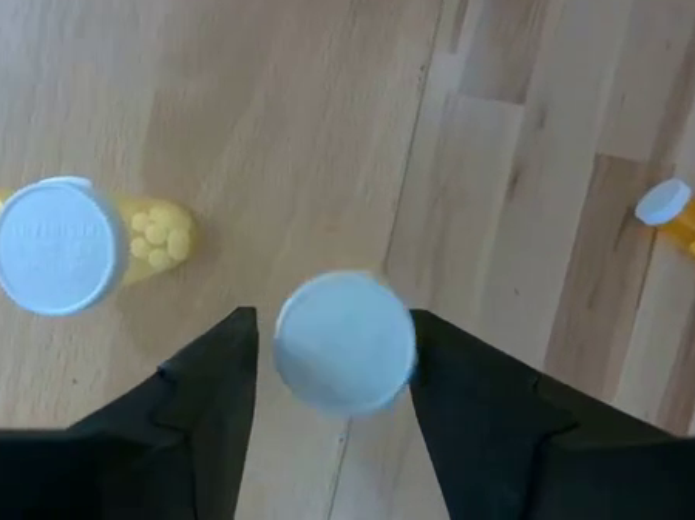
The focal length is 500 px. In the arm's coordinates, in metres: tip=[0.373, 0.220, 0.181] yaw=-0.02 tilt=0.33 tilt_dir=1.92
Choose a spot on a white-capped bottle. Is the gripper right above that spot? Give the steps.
White-capped bottle: pixel (342, 343)
Going straight down, the gripper lands at: (341, 333)
Offset right in the picture ≈ 0.000 m
Offset up in the picture ≈ 0.002 m
Picture right, in the arm's axes = (cos(yaw), sin(yaw)) = (cos(-0.02), sin(-0.02)) = (1.000, -0.020)
Picture up, in the arm's axes = (-sin(yaw), cos(yaw)) = (0.020, 1.000)
Move = offset right × picture right + offset up × picture up = 0.000 × (1.000, -0.020) + 0.002 × (0.020, 1.000) = (0.000, 0.002) m
Goal = tip + move = (0.373, 0.220) + (0.000, 0.002) = (0.373, 0.222) m
Length of the move = √(0.000² + 0.002²) = 0.002 m
Lined up (within 0.02 m)? 0.002 < 0.02, so yes
